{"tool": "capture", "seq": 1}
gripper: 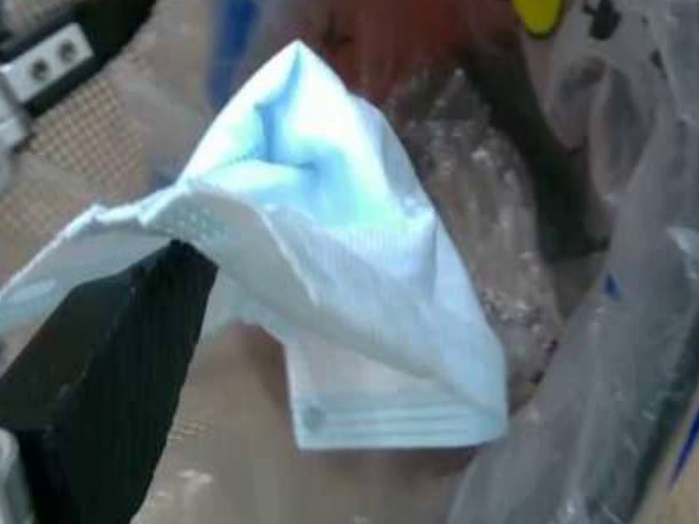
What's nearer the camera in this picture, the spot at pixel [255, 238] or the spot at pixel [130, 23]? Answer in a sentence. I'd say the spot at pixel [255, 238].
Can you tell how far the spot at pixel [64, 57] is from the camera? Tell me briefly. Around 21.8 centimetres.
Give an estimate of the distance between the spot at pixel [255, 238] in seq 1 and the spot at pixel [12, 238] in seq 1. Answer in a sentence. They're about 14.9 centimetres apart.
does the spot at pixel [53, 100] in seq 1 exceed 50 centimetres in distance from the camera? no
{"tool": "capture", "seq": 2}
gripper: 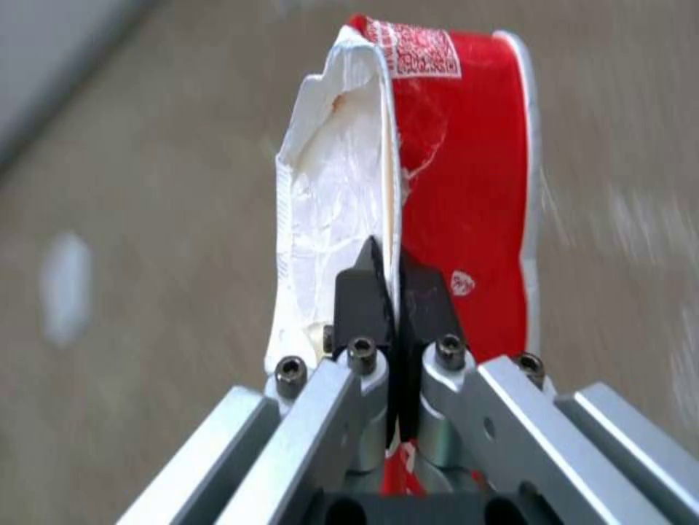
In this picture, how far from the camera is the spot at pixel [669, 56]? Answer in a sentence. It's roughly 46.0 centimetres from the lens.
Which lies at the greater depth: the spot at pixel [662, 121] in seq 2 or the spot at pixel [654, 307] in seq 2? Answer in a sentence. I'd go with the spot at pixel [662, 121] in seq 2.
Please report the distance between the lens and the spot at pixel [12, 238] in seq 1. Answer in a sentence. Its depth is about 21.7 centimetres.
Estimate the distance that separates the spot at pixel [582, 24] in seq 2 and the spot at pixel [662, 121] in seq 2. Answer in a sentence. My estimate is 19.9 centimetres.
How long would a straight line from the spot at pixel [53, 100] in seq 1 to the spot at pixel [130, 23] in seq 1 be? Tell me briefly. Roughly 3.6 centimetres in a straight line.
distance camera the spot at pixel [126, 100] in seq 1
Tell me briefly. Roughly 24.3 centimetres from the viewpoint.
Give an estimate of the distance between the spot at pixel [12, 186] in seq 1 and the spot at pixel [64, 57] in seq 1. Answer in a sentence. I get 3.9 centimetres.
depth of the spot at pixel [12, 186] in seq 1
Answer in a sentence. Its depth is about 21.5 centimetres.
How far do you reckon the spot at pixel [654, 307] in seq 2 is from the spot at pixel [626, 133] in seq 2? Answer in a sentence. They're about 18.6 centimetres apart.
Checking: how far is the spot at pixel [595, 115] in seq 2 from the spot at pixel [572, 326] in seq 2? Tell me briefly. About 23.9 centimetres, straight-line.
